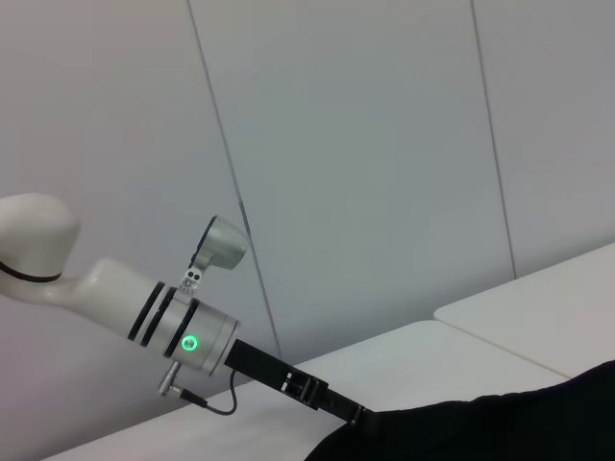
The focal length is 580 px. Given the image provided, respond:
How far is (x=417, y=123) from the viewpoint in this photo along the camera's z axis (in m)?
0.852

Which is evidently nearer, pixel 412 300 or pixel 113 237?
pixel 113 237

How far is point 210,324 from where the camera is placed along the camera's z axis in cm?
50.2

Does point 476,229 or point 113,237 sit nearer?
point 113,237

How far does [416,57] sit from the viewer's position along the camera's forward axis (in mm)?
833

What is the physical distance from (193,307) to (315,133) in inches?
14.87

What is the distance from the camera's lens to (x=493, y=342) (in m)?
0.718

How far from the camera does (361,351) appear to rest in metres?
0.789

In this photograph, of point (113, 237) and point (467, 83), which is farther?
point (467, 83)

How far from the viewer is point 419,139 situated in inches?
33.78

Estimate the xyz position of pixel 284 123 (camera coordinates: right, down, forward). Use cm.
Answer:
(-3.8, -14.8, 78.8)

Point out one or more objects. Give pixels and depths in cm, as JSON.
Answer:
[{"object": "shirt", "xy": [500, 426], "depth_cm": 52.6}, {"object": "panelled wall", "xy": [365, 144], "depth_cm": 83.2}]

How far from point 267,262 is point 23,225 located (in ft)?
1.313

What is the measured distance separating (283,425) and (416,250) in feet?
1.193

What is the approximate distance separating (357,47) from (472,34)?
181mm

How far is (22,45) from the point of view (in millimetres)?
672

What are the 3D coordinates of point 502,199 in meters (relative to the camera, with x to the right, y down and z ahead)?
(0.298, -0.052, 0.922)

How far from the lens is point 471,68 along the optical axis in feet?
2.835
